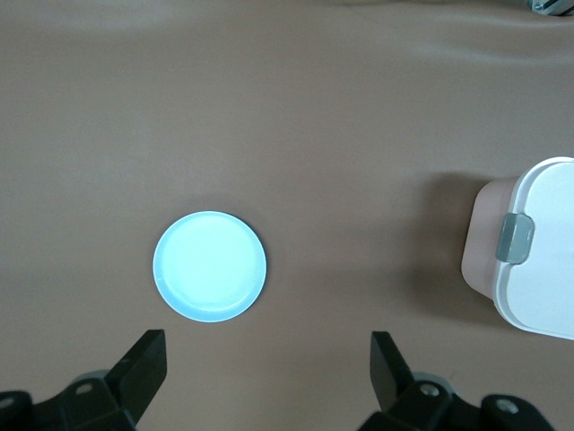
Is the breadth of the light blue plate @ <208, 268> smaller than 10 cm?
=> No
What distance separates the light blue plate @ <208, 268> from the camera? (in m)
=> About 0.588 m
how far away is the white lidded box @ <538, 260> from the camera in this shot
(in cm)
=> About 45.2 cm
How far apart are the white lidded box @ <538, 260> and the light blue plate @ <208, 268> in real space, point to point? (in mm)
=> About 485 mm
